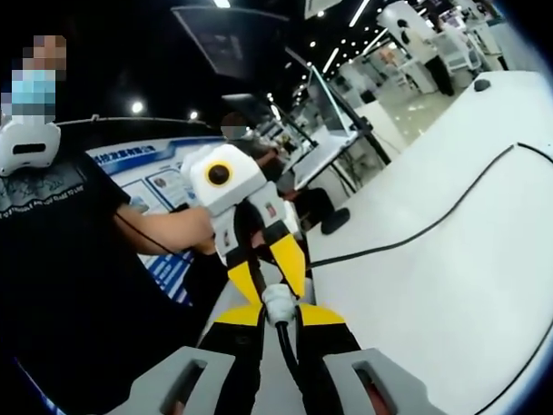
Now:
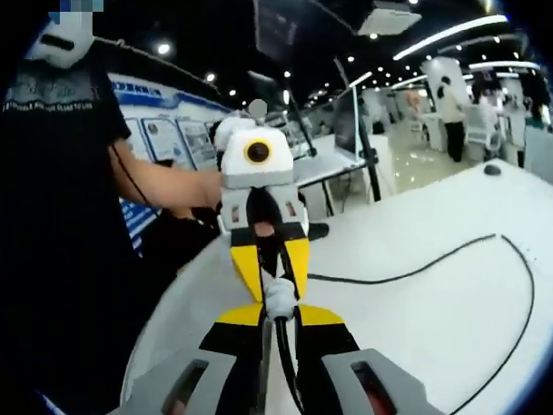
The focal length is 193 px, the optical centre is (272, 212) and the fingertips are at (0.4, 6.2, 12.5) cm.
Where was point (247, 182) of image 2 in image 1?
[226, 204]
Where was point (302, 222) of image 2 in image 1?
[284, 218]
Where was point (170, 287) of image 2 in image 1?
[208, 319]
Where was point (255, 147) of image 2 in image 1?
[214, 171]
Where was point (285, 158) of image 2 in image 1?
[246, 166]
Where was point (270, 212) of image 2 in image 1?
[254, 221]
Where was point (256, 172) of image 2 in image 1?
[226, 192]
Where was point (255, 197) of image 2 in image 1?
[240, 213]
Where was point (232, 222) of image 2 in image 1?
[225, 247]
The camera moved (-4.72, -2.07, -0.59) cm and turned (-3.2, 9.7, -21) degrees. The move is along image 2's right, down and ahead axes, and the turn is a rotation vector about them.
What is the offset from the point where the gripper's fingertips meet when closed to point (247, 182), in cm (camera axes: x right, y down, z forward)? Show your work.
In image 1: (226, 204)
Lens distortion: small
Corrected for the turn = (226, 204) rotated by (3.2, -9.7, 21) degrees = (198, 169)
Parallax in x = 198 - 247 = -49 px
Pixels from centre = 198 - 272 = -74 px
Depth = (focal length · move right - pixels from centre · move ahead) / parallax = (193 · (-4.72) - (-74) · (-0.59)) / (-49) = (-910.96 - 43.66) / (-49) = -954.62 / (-49) = 19.5 cm
Right of the camera = (x - centre x) · depth / focal length = (247 - 272) · 19.5 / 193 = -2.5 cm
Down from the camera = (y - centre y) · depth / focal length = (182 - 212) · 19.5 / 193 = -3.0 cm
From the fingertips = (right, down, depth) - fingertips = (-2.5, -3.0, 19.5) - (0.4, 6.2, 12.5) = (-2.9, -9.2, 7.0) cm
Between the fingers? no
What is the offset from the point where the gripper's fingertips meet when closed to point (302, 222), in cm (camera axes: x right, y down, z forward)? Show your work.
In image 1: (284, 218)
Lens distortion: small
Corrected for the turn = (284, 218) rotated by (3.2, -9.7, 21) degrees = (251, 205)
Parallax in x = 251 - 302 = -51 px
Pixels from centre = 251 - 272 = -21 px
Depth = (focal length · move right - pixels from centre · move ahead) / parallax = (193 · (-4.72) - (-21) · (-0.59)) / (-51) = (-910.96 - 12.39) / (-51) = -923.35 / (-51) = 18.1 cm
Right of the camera = (x - centre x) · depth / focal length = (302 - 272) · 18.1 / 193 = 2.8 cm
Down from the camera = (y - centre y) · depth / focal length = (222 - 212) · 18.1 / 193 = 0.9 cm
From the fingertips = (right, down, depth) - fingertips = (2.8, 0.9, 18.1) - (0.4, 6.2, 12.5) = (2.4, -5.3, 5.6) cm
Between the fingers? no
